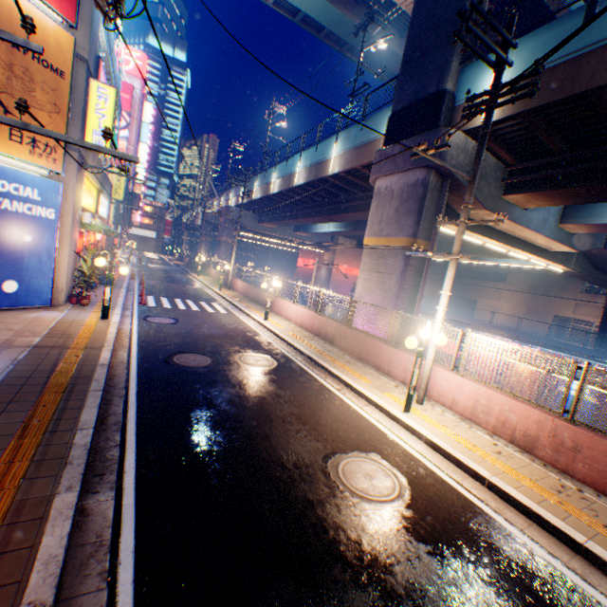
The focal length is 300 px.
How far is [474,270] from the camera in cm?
5372

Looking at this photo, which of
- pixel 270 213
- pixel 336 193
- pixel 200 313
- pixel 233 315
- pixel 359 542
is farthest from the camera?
pixel 270 213

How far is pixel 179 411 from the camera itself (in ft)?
20.3

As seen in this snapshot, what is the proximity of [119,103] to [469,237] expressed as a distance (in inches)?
972

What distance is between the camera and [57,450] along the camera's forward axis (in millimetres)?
4219

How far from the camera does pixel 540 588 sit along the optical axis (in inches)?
147

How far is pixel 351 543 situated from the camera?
3857mm

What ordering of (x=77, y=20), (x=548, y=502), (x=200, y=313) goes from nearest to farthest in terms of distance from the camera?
(x=548, y=502) < (x=77, y=20) < (x=200, y=313)

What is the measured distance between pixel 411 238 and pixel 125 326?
1152 centimetres

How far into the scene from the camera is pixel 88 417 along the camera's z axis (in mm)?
5066

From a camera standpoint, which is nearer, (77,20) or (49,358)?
(49,358)

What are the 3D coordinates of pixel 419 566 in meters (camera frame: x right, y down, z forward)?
(1.42, 3.22, 3.72)

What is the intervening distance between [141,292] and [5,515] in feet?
52.4

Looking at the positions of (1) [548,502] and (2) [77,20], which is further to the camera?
(2) [77,20]

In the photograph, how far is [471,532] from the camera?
4422mm

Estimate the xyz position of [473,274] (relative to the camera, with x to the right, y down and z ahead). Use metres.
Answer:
(30.66, -5.21, 54.66)

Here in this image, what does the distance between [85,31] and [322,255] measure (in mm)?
41560

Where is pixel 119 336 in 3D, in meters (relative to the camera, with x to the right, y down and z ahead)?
(-6.06, 1.07, 9.97)

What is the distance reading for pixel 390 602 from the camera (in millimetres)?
3232

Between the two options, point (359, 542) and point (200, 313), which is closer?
point (359, 542)

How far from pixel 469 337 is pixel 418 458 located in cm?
362

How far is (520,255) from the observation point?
18.7 m

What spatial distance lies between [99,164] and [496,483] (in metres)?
20.2
